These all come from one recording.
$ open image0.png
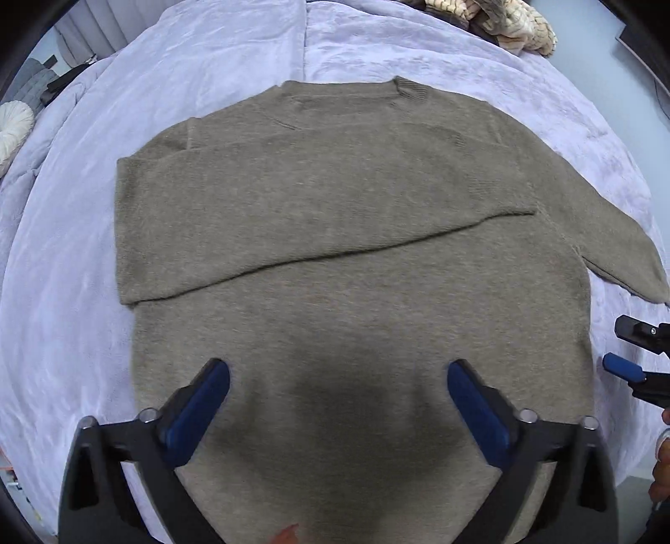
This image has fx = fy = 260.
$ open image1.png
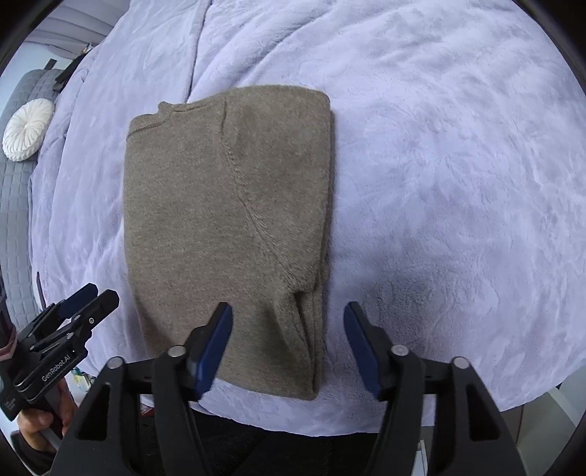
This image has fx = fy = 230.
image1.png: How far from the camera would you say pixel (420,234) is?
15.0 centimetres

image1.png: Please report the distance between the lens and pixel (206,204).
17.7 centimetres

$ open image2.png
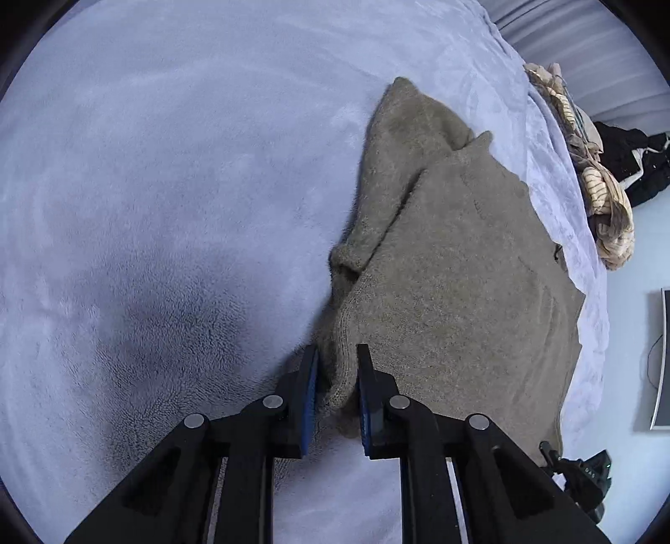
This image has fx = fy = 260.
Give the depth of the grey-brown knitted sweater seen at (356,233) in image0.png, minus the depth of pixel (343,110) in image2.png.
4.6 centimetres

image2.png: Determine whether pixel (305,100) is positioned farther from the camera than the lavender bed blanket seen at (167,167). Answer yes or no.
yes

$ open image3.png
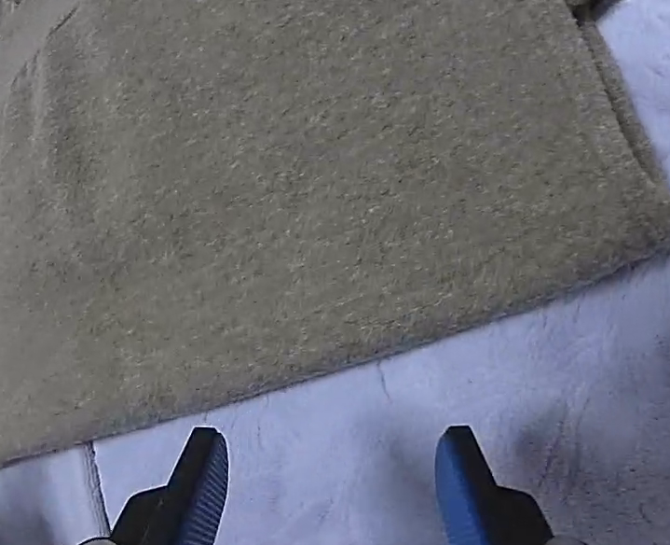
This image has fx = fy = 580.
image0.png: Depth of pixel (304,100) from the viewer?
21.5 centimetres

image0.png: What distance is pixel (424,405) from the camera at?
15.2 centimetres

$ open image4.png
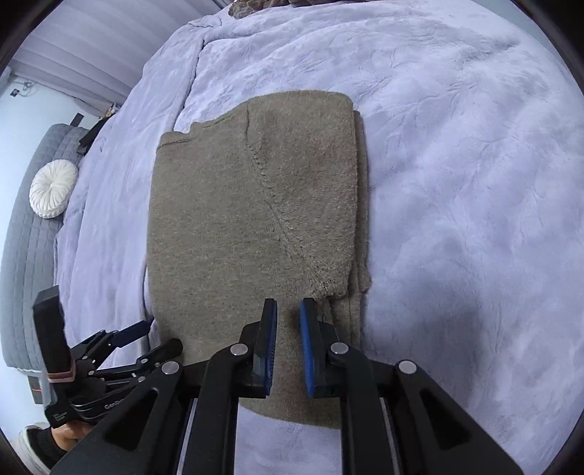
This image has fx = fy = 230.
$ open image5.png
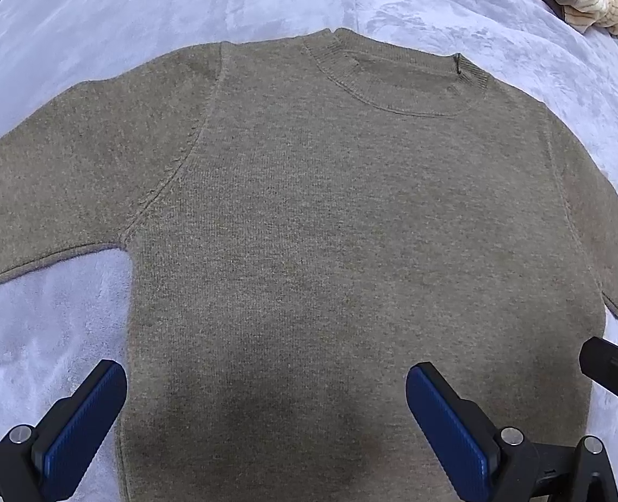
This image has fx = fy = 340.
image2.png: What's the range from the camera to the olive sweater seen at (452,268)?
15.4 centimetres

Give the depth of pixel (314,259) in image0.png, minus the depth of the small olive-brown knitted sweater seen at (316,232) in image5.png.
-5.1 centimetres

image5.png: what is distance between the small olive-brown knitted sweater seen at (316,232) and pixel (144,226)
11.8 centimetres

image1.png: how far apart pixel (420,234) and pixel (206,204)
17.3 centimetres

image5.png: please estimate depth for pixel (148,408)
18.0 centimetres

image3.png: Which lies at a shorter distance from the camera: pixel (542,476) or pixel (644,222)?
pixel (644,222)

